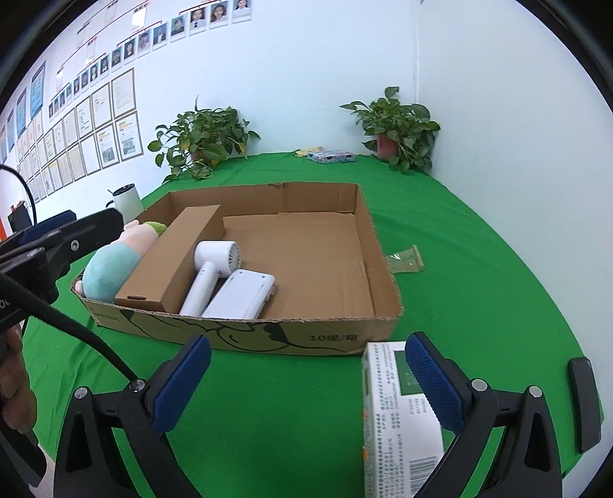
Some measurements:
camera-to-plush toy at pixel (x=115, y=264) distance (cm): 24.3
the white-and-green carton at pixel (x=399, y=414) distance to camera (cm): 16.5
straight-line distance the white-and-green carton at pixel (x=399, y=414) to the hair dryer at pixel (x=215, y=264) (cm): 29.1
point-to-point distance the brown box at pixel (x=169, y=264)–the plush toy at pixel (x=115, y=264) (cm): 8.4
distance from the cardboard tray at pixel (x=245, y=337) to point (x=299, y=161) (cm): 89.6
